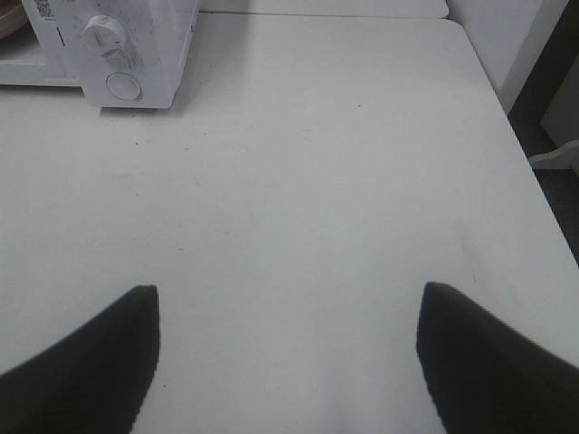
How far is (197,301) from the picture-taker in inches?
15.04

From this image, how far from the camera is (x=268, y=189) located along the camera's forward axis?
18.21 inches

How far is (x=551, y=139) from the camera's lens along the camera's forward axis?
5.569 feet

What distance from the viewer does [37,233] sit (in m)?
0.420

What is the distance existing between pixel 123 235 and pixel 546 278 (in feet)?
1.266

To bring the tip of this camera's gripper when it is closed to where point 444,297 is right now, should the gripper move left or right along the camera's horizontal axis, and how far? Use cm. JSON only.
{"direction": "right", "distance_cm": 3.6}

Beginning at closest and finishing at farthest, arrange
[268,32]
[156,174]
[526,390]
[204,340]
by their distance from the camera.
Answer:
1. [526,390]
2. [204,340]
3. [156,174]
4. [268,32]

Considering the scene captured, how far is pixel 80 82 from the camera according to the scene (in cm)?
48.5

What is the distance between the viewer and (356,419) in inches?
12.88

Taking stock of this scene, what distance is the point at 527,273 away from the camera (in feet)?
1.349

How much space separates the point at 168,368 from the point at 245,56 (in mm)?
419

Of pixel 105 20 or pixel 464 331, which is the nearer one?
pixel 464 331

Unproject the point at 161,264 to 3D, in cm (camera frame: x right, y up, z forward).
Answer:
(-11.4, -5.8, 40.4)

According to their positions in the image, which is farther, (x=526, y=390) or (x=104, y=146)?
(x=104, y=146)

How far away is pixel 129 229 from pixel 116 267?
0.135 ft

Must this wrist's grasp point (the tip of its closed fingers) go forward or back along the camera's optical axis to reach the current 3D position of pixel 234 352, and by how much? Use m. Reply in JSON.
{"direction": "forward", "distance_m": 0.235}

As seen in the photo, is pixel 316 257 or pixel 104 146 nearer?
pixel 316 257

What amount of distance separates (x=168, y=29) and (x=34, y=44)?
169 millimetres

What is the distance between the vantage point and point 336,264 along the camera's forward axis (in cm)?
40.8

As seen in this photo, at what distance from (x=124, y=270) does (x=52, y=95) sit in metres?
0.274

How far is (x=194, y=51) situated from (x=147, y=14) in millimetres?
190

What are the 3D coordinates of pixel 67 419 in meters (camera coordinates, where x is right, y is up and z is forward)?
(-0.035, -0.035, 0.072)

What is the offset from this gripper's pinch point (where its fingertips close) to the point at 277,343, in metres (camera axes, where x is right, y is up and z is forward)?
(-0.010, -0.083, 0.240)

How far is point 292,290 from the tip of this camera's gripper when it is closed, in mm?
274

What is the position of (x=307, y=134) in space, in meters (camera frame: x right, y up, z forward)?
(0.020, 0.075, 0.520)

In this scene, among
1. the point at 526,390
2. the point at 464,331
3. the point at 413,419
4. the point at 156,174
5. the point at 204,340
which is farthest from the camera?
the point at 156,174

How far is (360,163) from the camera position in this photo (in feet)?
1.615
